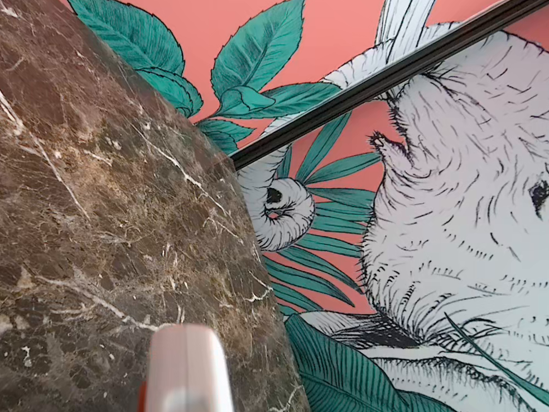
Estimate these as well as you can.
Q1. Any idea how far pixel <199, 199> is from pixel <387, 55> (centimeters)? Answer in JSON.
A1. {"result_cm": 50.8}

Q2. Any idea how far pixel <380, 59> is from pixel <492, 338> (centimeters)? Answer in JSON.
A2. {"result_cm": 52.5}

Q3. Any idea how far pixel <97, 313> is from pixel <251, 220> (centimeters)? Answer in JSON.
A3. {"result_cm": 56.1}

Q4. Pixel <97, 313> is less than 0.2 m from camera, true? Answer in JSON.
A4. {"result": false}

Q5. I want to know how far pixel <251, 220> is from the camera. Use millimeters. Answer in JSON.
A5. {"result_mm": 831}

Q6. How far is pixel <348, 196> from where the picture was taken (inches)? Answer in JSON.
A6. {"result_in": 34.1}

